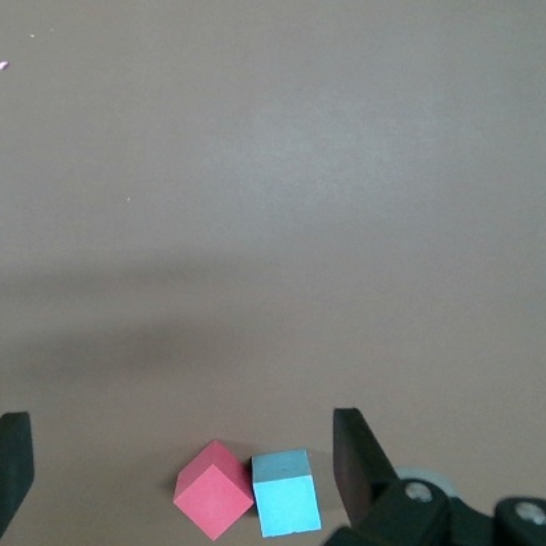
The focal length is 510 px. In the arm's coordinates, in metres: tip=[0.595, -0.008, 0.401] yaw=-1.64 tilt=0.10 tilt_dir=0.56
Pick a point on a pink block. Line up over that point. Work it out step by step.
Pink block: pixel (212, 493)
Where the gripper would land: (225, 270)
Offset right in the image: about -0.015 m
Offset up in the image: about -0.224 m
Image right, in the arm's axes = (cos(yaw), sin(yaw)) = (cos(-1.64), sin(-1.64)) = (-0.069, -0.998)
Image up, in the arm's axes = (-sin(yaw), cos(yaw)) = (0.998, -0.069)
Move = offset right * image right + offset up * image up = -0.015 * (-0.069, -0.998) + (-0.224) * (0.998, -0.069) = (-0.223, 0.030) m
Goal = tip + move = (0.595, -0.008) + (-0.223, 0.030) = (0.372, 0.022) m
Length of the move = sqrt((-0.223)^2 + 0.030^2) = 0.225 m
Lined up before moving (within 0.02 m)? 0.225 >= 0.02, so no
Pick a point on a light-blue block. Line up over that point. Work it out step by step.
Light-blue block: pixel (284, 485)
Where the gripper would land: (225, 270)
Offset right in the image: about 0.059 m
Offset up in the image: about -0.216 m
Image right, in the arm's axes = (cos(yaw), sin(yaw)) = (cos(-1.64), sin(-1.64)) = (-0.069, -0.998)
Image up, in the arm's axes = (-sin(yaw), cos(yaw)) = (0.998, -0.069)
Move = offset right * image right + offset up * image up = 0.059 * (-0.069, -0.998) + (-0.216) * (0.998, -0.069) = (-0.220, -0.044) m
Goal = tip + move = (0.595, -0.008) + (-0.220, -0.044) = (0.375, -0.052) m
Length of the move = sqrt((-0.220)^2 + (-0.044)^2) = 0.224 m
Lined up before moving (within 0.02 m)? 0.224 >= 0.02, so no
